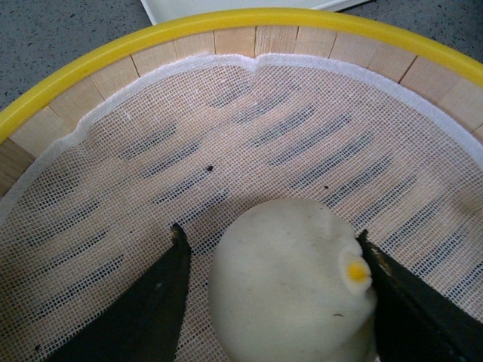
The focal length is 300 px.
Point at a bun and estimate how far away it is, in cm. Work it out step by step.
Location: (291, 286)
Endpoints: (209, 280), (371, 280)
Apparent span = 371 - 209 = 162 px
True span ≈ 4.3 cm
Depth = focal length * true span / apparent span = 300 * 4.3 / 162 = 8.0 cm
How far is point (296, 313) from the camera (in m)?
0.07
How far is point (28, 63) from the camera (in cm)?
18.8
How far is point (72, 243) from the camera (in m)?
0.12
